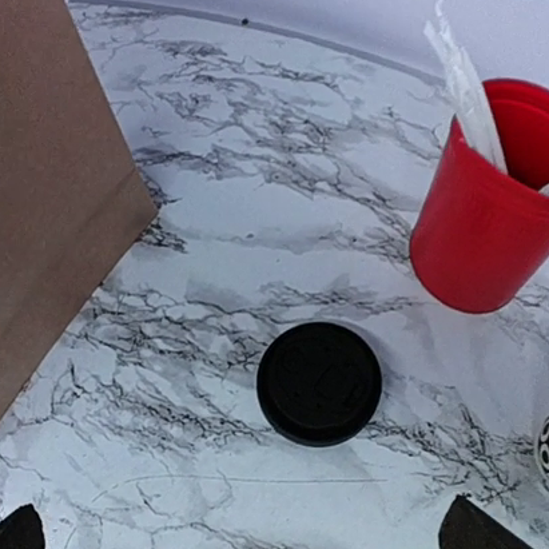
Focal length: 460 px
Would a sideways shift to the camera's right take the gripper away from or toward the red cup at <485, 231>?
toward
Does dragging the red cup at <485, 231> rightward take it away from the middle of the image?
yes
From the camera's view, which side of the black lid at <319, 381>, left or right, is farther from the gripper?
right
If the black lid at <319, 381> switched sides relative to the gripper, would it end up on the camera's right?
no
